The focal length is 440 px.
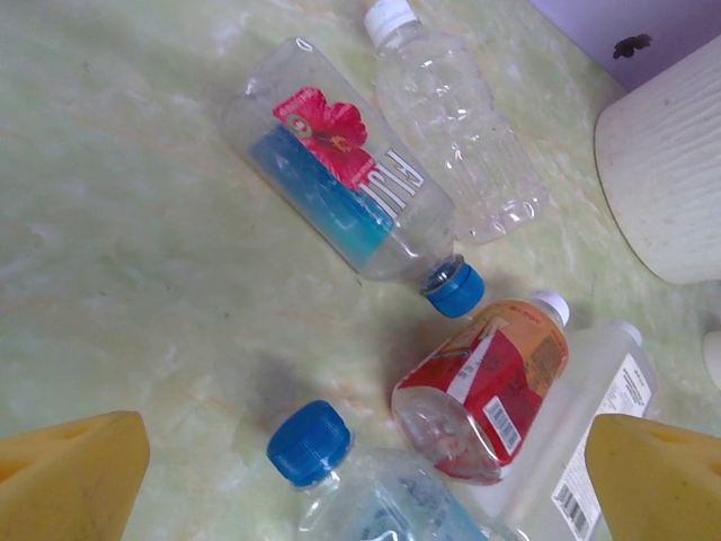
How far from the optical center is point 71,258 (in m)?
0.176

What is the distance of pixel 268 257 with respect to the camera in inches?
8.84

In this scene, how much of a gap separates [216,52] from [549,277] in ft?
0.941

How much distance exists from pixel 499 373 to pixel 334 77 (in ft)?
0.540

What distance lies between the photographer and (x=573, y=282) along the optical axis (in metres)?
0.375

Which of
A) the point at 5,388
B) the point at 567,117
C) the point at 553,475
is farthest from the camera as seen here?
the point at 567,117

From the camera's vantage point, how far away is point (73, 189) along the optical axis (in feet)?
0.601

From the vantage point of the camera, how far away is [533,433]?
0.776 ft

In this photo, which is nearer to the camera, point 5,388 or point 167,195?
point 5,388

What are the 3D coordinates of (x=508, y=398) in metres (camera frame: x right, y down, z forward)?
(0.070, 0.061, 0.210)

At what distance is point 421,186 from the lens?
0.718ft

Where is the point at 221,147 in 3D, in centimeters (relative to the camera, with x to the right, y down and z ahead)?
(-7.1, -6.3, 22.6)

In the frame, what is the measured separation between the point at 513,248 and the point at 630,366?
0.370ft

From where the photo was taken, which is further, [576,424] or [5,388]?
[576,424]

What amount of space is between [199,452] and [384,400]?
98 millimetres

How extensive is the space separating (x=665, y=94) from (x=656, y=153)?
5.8 centimetres

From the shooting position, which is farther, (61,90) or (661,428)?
(61,90)

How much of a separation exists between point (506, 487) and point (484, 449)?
3.3cm

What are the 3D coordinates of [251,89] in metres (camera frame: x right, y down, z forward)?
(-0.050, -0.082, 0.201)

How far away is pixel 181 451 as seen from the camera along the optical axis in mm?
180

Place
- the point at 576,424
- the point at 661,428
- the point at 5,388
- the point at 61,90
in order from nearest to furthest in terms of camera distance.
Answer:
the point at 661,428 < the point at 5,388 < the point at 61,90 < the point at 576,424

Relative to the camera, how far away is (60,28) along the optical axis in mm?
197

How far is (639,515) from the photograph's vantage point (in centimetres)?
7.6
